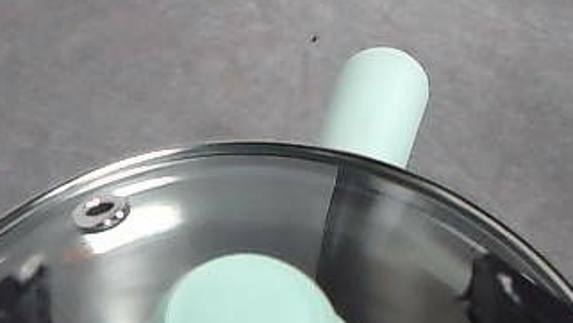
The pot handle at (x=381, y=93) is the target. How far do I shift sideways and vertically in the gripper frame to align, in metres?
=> 0.038 metres right, 0.022 metres down
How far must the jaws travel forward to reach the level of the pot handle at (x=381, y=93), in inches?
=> Approx. 5.5 inches
